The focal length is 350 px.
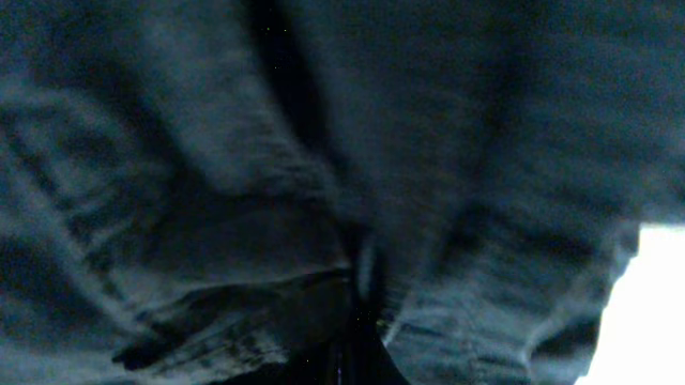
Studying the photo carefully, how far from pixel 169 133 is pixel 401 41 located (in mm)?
61

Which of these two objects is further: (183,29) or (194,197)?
(194,197)

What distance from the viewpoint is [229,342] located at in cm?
11.8

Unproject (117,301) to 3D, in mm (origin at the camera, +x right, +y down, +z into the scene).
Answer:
(-77, 38, 119)

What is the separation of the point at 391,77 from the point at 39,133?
9.2cm

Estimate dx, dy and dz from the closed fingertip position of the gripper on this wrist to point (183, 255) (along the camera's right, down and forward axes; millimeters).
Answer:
(-47, -16, 10)

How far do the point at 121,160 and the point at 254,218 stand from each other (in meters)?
0.040

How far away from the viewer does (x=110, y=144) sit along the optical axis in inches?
3.65

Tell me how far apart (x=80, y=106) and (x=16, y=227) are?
0.054 m

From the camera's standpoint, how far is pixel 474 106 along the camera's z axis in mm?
82

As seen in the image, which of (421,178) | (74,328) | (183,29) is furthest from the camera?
(74,328)

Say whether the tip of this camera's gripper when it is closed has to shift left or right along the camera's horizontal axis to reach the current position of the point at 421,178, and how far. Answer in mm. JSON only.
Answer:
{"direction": "right", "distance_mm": 22}

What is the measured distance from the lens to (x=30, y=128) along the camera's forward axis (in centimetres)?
9.0

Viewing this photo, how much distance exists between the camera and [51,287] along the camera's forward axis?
12.2 cm

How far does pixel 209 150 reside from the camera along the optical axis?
9.2cm

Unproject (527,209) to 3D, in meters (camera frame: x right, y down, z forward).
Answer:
(0.054, 0.005, 0.099)

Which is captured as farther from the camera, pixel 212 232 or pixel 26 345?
pixel 26 345

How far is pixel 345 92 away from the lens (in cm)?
8.0

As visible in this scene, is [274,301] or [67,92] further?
[274,301]

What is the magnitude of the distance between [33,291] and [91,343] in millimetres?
29

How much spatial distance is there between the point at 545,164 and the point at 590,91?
2.1 cm

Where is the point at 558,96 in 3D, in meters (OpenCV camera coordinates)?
(0.050, -0.022, 0.079)

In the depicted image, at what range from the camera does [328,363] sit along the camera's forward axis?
6.2 centimetres

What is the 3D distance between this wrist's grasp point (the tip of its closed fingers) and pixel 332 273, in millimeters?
13

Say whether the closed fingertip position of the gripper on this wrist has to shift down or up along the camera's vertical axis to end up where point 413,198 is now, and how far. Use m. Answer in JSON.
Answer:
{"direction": "up", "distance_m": 0.033}

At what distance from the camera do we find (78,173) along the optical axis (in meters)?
0.099

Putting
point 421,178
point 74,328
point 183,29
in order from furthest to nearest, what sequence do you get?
point 74,328
point 421,178
point 183,29
